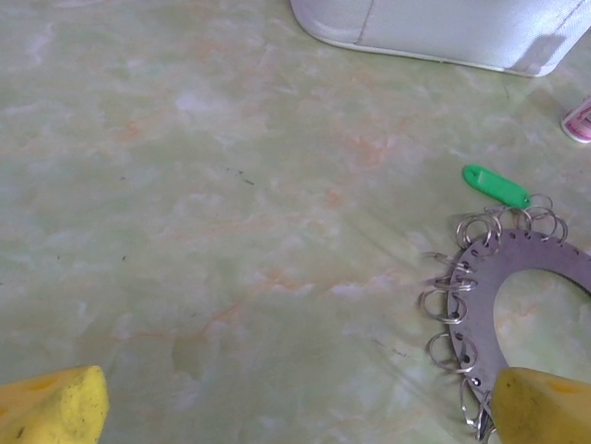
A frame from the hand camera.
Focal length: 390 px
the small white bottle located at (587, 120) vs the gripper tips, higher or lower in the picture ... Higher.
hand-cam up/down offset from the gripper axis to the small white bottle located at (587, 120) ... Up: 0.6 centimetres.
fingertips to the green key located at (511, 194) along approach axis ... 17.8 centimetres.
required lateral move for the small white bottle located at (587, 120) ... Right.
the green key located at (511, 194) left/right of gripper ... Right.
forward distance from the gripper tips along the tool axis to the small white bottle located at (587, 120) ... 24.6 centimetres.
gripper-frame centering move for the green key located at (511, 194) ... Right: 14.1 centimetres / down: 2.9 centimetres.
